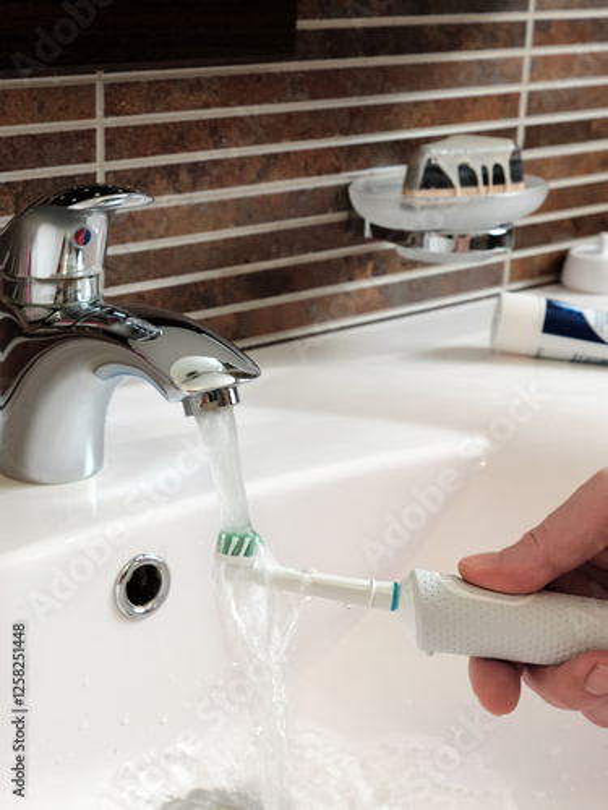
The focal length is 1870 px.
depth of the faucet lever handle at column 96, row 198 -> That's 86.4 cm.
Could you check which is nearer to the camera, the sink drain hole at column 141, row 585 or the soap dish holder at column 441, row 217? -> The closer one is the sink drain hole.
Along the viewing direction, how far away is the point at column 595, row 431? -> Around 100.5 cm.
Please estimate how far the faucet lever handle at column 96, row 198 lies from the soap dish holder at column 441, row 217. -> They're about 27.4 cm apart.
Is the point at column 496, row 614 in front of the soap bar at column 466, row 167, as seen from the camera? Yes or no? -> Yes.
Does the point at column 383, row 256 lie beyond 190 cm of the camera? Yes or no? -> No.
